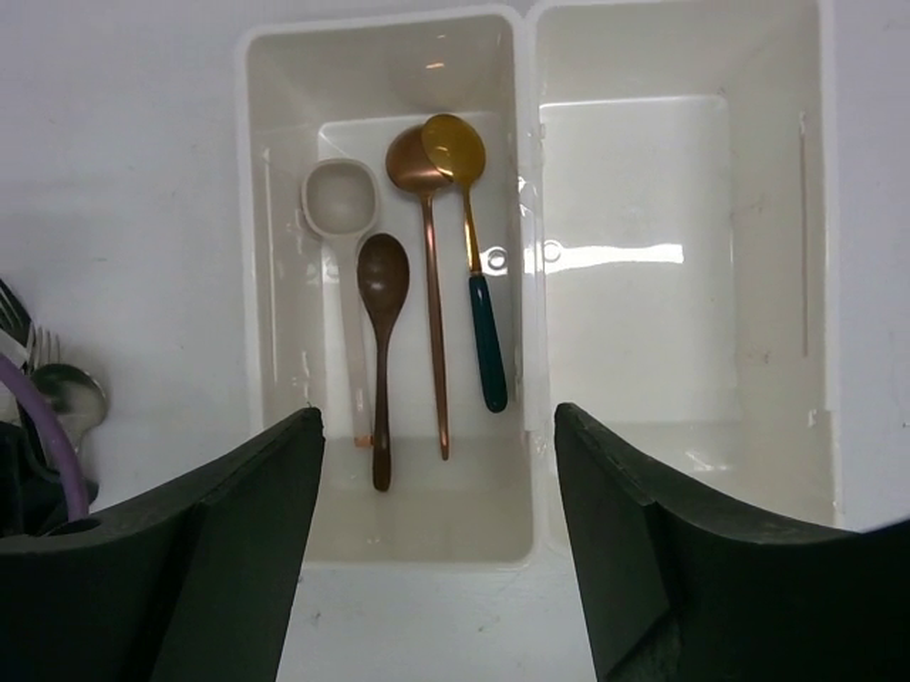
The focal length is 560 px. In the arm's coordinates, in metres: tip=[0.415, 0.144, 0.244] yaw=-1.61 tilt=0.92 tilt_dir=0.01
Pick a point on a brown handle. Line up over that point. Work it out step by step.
Brown handle: at (434, 301)
Spot straight below the gripper: (470, 390)
Gap right in the picture ≈ -0.021 m
Gap up in the picture ≈ 0.055 m
Picture right, in the arm's axes = (cos(yaw), sin(yaw)) = (cos(-1.61), sin(-1.61)) = (-0.039, -0.999)
Picture up, in the arm's axes = (-sin(yaw), cos(yaw)) = (0.999, -0.039)
Move = gap right × picture right + gap up × picture up = -0.021 × (-0.039, -0.999) + 0.055 × (0.999, -0.039) = (0.056, 0.019) m
Goal = tip + move = (0.415, 0.144) + (0.056, 0.019) = (0.471, 0.163) m
Length of the move = √(0.056² + 0.019²) = 0.059 m
Lined up before moving (within 0.02 m)? 0.059 ≥ 0.02, so no
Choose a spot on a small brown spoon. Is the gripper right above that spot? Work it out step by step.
Small brown spoon: at (384, 270)
Spot straight below the gripper: (470, 390)
Gap right in the picture ≈ -0.050 m
Gap up in the picture ≈ 0.072 m
Picture right, in the arm's axes = (cos(yaw), sin(yaw)) = (cos(-1.61), sin(-1.61)) = (-0.039, -0.999)
Picture up, in the arm's axes = (-sin(yaw), cos(yaw)) = (0.999, -0.039)
Move = gap right × picture right + gap up × picture up = -0.050 × (-0.039, -0.999) + 0.072 × (0.999, -0.039) = (0.074, 0.047) m
Goal = tip + move = (0.415, 0.144) + (0.074, 0.047) = (0.489, 0.191) m
Length of the move = √(0.074² + 0.047²) = 0.088 m
Lined up (within 0.02 m)? 0.088 ≥ 0.02, so no
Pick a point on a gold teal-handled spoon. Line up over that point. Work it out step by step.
Gold teal-handled spoon: at (452, 145)
Spot straight below the gripper: (470, 390)
Gap right in the picture ≈ -0.008 m
Gap up in the picture ≈ 0.147 m
Picture right, in the arm's axes = (cos(yaw), sin(yaw)) = (cos(-1.61), sin(-1.61)) = (-0.039, -0.999)
Picture up, in the arm's axes = (-sin(yaw), cos(yaw)) = (0.999, -0.039)
Move = gap right × picture right + gap up × picture up = -0.008 × (-0.039, -0.999) + 0.147 × (0.999, -0.039) = (0.147, 0.002) m
Goal = tip + move = (0.415, 0.144) + (0.147, 0.002) = (0.562, 0.146) m
Length of the move = √(0.147² + 0.002²) = 0.147 m
Lined up before moving (within 0.02 m)? 0.147 ≥ 0.02, so no
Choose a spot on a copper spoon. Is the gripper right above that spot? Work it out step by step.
Copper spoon: at (408, 169)
Spot straight below the gripper: (470, 390)
Gap right in the picture ≈ -0.035 m
Gap up in the picture ≈ 0.134 m
Picture right, in the arm's axes = (cos(yaw), sin(yaw)) = (cos(-1.61), sin(-1.61)) = (-0.039, -0.999)
Picture up, in the arm's axes = (-sin(yaw), cos(yaw)) = (0.999, -0.039)
Move = gap right × picture right + gap up × picture up = -0.035 × (-0.039, -0.999) + 0.134 × (0.999, -0.039) = (0.135, 0.030) m
Goal = tip + move = (0.415, 0.144) + (0.135, 0.030) = (0.550, 0.174) m
Length of the move = √(0.135² + 0.030²) = 0.138 m
Lined up (within 0.02 m)? 0.138 ≥ 0.02, so no
